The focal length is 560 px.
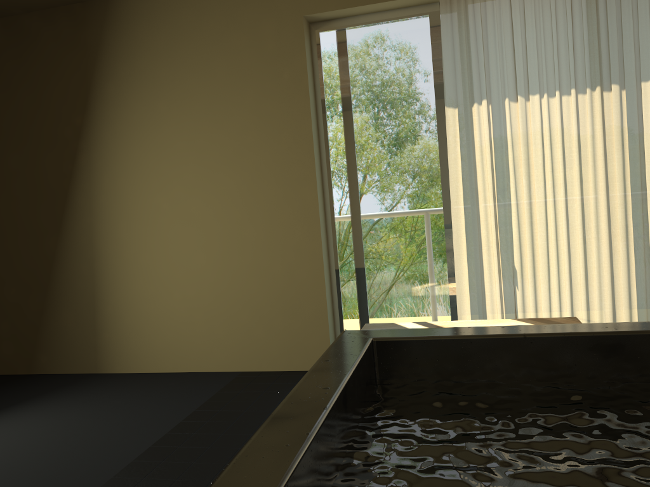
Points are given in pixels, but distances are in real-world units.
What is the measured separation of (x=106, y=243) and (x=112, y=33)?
4.84 ft

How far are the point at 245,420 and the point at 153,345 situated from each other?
134 cm

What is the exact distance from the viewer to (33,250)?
13.8ft

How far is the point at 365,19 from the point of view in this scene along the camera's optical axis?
3677 mm

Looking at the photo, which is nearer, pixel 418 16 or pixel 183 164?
pixel 418 16

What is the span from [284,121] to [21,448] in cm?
237

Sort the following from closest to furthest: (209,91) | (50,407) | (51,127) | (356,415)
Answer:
(356,415), (50,407), (209,91), (51,127)

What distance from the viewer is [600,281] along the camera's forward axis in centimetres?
327

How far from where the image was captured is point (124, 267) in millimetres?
4029

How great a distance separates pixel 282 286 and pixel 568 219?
1820 mm

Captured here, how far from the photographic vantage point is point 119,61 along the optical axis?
3.93 m

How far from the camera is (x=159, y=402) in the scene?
11.0ft

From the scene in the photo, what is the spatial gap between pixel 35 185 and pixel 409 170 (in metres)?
2.73

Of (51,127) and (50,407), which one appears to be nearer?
(50,407)

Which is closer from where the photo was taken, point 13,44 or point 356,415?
point 356,415

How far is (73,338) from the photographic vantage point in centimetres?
417

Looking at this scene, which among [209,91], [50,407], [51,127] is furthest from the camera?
[51,127]

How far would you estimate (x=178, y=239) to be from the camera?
3.92 metres

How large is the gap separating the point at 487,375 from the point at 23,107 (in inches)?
159

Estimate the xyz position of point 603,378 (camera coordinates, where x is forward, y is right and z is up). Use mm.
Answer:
(1259, 623, -322)

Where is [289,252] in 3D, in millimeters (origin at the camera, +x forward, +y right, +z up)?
(3733, -234, -114)

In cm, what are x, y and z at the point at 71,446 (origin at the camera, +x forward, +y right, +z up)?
(280, -126, -105)

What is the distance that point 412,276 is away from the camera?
12.2 feet
